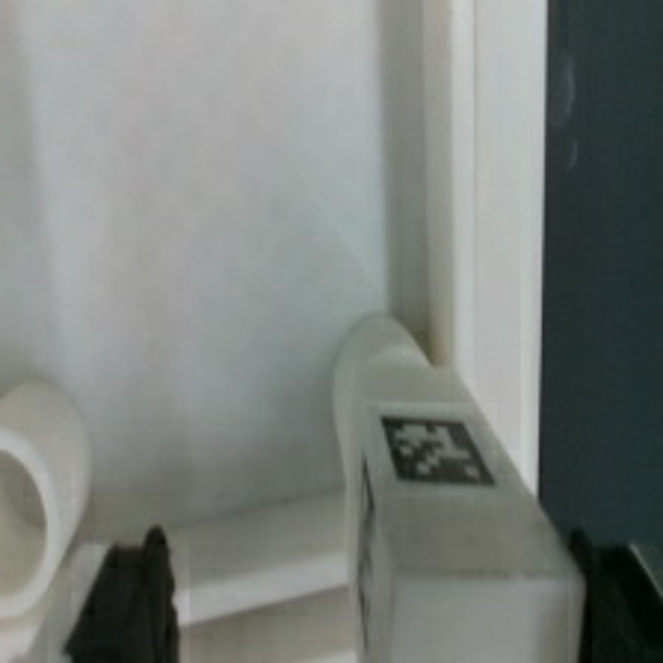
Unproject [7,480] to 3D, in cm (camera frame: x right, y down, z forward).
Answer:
(-10.6, 2.8, 15.1)

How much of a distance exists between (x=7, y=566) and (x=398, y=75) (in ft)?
0.49

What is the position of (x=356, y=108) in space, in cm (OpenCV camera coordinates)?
(0.7, -4.1, 15.5)

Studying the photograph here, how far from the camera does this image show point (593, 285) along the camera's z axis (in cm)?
17.5

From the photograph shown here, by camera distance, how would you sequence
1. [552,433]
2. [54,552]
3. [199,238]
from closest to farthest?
[54,552] < [199,238] < [552,433]

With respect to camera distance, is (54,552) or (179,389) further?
(179,389)

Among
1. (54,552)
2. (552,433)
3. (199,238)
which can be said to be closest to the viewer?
(54,552)

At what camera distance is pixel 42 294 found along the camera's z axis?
0.492ft

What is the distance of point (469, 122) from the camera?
13.5cm

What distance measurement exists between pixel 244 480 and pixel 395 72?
0.09 m

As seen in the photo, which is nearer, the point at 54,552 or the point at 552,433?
the point at 54,552

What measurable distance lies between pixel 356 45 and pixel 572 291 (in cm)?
9.5

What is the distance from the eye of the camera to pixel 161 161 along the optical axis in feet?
0.49

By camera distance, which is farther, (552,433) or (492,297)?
(552,433)

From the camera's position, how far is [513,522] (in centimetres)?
9.0

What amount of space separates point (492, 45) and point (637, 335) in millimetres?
98

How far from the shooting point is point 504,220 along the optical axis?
0.457 ft

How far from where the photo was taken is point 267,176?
0.15 meters

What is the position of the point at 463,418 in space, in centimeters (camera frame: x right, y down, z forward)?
(3.0, 1.2, 11.1)

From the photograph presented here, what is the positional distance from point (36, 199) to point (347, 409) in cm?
10.4

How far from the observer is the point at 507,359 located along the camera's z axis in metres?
0.14

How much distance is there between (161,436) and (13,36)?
8.2cm

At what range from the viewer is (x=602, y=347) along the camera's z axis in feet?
0.59
